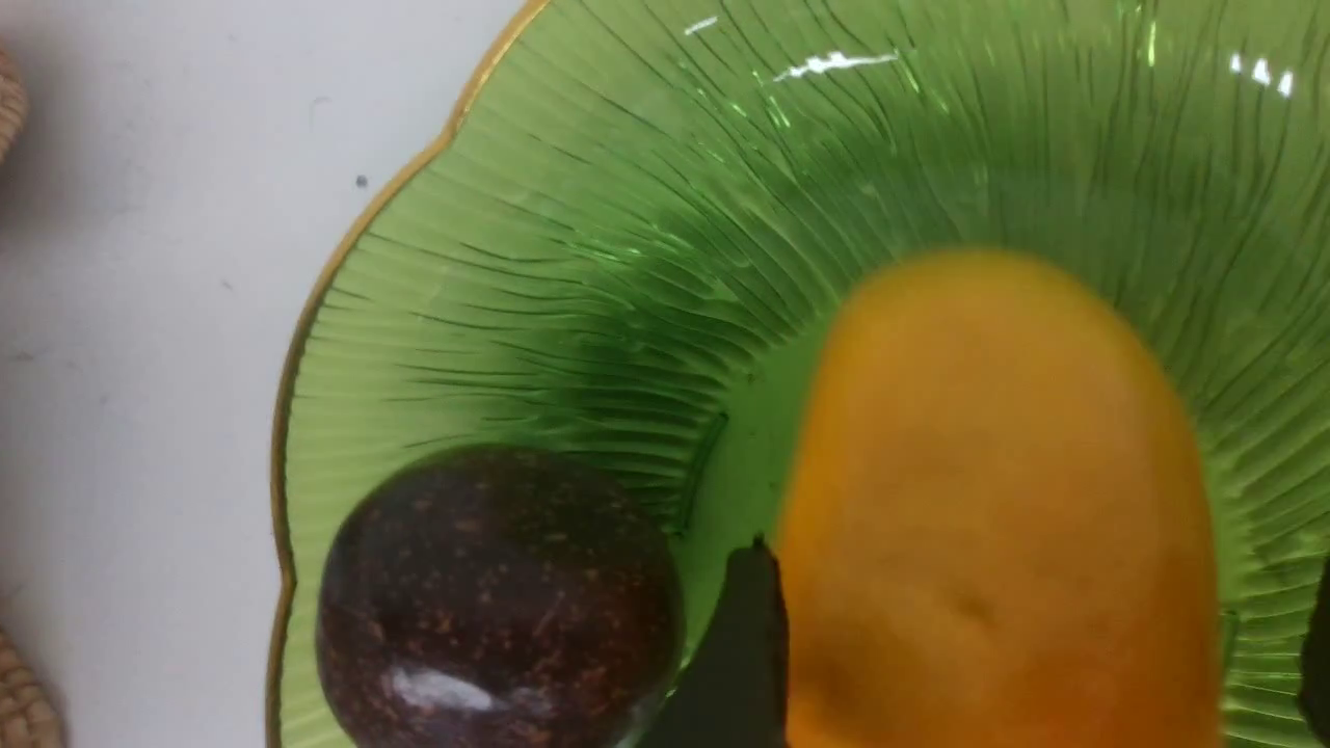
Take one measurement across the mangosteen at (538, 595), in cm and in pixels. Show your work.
True span ≈ 6.2 cm
Endpoints: (319, 595), (679, 595)
Apparent span = 679 - 319 = 360 px
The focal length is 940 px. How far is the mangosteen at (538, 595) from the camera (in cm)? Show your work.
Depth = focal length * true span / apparent span = 940 * 6.2 / 360 = 16.2 cm
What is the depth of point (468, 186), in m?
0.18
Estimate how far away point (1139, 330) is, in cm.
18.1
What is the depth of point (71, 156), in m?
0.28
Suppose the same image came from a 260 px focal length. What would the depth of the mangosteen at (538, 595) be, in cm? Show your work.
Depth = focal length * true span / apparent span = 260 * 6.2 / 360 = 4.5 cm
